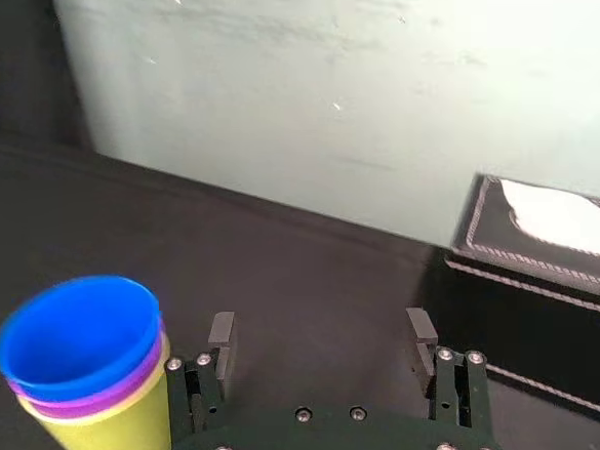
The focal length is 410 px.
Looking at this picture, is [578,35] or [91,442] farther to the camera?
[578,35]

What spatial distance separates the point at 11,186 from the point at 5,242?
133 mm

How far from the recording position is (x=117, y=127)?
0.94 meters

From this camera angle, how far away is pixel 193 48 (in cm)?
74.2

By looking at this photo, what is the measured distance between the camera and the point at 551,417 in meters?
0.26

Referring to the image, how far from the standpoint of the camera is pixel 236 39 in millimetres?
695

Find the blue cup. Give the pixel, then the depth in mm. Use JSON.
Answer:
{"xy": [76, 332], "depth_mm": 201}

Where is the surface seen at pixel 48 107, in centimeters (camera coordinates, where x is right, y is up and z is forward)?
(-46.8, 22.0, 74.4)

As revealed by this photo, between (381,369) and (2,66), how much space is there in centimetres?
80.6

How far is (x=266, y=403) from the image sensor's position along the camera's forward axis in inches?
10.15

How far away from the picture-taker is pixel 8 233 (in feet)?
1.33

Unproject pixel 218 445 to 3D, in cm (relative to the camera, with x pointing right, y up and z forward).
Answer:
(-2.3, -6.3, 11.3)

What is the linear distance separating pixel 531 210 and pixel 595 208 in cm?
3.9

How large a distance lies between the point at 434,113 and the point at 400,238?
27.2 cm

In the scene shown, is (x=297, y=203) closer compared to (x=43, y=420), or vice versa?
(x=43, y=420)

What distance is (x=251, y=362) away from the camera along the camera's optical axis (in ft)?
0.93

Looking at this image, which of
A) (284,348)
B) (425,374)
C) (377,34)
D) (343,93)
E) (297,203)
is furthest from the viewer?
(297,203)

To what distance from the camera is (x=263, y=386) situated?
10.55 inches
